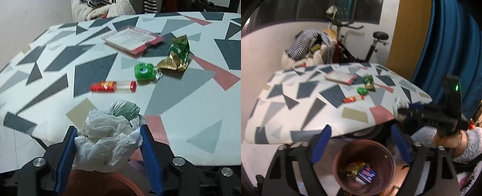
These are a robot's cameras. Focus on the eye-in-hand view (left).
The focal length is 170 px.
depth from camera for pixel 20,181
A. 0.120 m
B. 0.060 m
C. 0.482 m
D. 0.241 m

B.

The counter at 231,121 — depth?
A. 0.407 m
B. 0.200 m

B.

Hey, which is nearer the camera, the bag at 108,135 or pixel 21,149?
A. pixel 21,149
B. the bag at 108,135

B.

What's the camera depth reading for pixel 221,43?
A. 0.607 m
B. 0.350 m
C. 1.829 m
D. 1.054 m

B.

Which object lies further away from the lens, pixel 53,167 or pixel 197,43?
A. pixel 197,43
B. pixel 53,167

A.

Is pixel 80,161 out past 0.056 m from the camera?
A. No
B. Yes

B.

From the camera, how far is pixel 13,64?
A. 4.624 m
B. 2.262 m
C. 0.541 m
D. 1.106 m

C.

